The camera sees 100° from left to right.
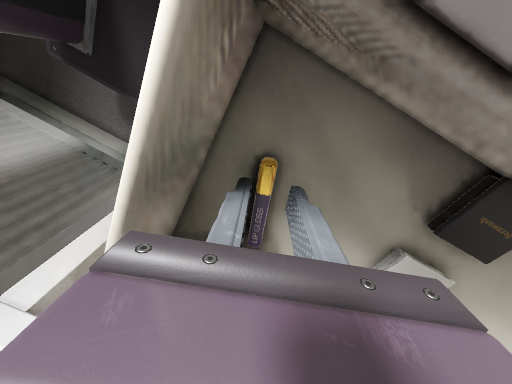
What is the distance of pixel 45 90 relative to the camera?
906 millimetres

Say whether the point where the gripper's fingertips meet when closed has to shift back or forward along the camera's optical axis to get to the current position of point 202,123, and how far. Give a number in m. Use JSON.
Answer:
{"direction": "back", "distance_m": 0.036}

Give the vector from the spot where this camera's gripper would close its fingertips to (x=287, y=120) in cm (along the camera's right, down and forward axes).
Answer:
(1.7, -6.8, 1.2)

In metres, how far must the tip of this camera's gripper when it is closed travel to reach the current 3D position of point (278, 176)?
0.044

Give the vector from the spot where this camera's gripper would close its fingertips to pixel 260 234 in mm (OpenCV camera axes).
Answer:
(-6, 46, 58)

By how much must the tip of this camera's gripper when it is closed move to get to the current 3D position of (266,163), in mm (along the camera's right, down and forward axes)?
(-2, -29, 17)

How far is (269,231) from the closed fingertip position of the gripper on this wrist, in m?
0.086

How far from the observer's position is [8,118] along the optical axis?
2.063 ft

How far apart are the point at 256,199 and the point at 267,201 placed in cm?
1.2

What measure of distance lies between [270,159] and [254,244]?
103 millimetres

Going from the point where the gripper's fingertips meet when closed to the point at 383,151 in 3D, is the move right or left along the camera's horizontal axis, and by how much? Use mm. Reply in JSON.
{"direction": "right", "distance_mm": 105}

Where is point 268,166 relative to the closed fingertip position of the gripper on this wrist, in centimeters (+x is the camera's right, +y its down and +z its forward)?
(0.0, -2.6, 1.8)

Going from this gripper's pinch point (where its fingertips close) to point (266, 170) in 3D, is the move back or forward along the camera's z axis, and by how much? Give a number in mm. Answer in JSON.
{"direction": "forward", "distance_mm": 19}

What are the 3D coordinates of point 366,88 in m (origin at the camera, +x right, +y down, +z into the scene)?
(0.090, -0.085, 0.177)

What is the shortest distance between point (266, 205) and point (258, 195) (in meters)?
0.014

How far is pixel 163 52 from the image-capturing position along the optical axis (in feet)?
0.232

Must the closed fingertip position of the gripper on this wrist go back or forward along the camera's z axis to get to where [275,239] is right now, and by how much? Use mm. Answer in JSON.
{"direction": "forward", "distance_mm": 78}

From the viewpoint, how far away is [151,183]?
0.379 ft

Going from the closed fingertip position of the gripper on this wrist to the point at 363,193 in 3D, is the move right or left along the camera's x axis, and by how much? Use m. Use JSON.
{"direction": "right", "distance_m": 0.098}

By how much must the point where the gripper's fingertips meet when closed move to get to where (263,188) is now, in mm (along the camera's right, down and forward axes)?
(-4, -6, 29)
